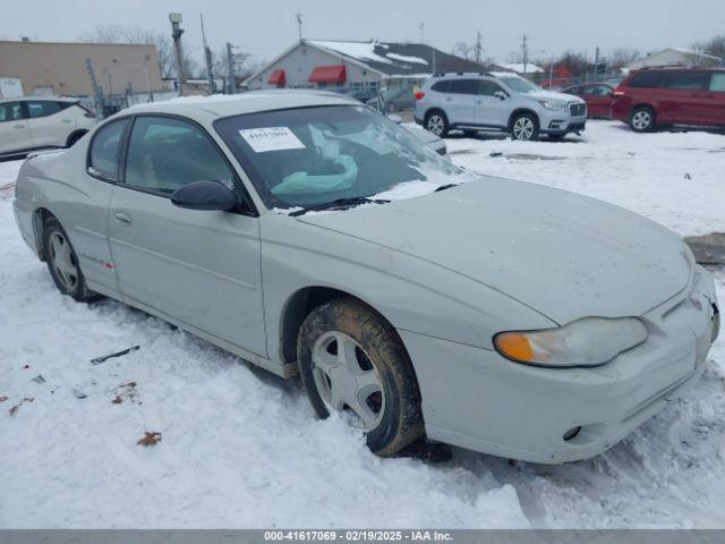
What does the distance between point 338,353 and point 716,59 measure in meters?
56.9

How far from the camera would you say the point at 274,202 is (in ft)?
9.40

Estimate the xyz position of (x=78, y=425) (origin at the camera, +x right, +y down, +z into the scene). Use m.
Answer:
(-1.46, 0.79, 3.00)

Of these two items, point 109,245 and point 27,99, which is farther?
point 27,99

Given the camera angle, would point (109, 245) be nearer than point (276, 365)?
No

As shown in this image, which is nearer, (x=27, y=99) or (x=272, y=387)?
(x=272, y=387)

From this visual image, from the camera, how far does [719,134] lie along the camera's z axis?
13.8m

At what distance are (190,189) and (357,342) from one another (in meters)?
1.11

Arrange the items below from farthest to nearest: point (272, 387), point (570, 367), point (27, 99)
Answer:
1. point (27, 99)
2. point (272, 387)
3. point (570, 367)

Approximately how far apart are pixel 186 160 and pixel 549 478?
2.53 m

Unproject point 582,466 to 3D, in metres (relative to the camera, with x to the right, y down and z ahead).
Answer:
(0.97, 0.86, 2.57)

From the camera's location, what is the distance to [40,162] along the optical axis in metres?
4.77

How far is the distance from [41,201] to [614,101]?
48.7 feet

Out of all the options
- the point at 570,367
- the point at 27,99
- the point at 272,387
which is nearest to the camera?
the point at 570,367

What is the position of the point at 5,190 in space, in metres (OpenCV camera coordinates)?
(-6.17, -1.40, 10.04)

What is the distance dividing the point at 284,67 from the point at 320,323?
5132cm

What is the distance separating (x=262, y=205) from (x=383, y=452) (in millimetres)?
1298

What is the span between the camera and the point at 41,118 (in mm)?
14234

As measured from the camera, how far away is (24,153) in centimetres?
1432

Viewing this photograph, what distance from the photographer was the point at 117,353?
376cm

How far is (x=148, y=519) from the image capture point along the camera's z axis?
2357mm

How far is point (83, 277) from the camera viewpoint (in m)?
4.39

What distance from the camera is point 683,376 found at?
2.36m
